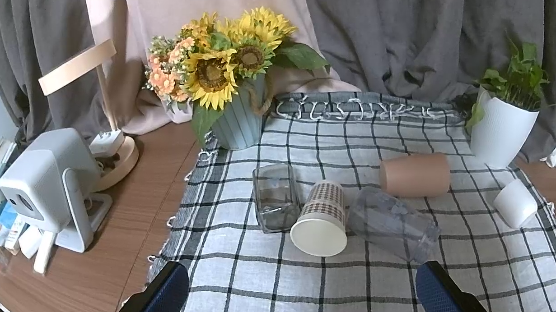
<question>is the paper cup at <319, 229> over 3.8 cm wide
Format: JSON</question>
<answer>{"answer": true}</answer>
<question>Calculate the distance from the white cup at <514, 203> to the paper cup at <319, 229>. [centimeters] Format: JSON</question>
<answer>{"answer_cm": 33}</answer>
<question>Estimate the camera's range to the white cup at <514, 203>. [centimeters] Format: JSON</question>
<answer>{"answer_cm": 36}</answer>
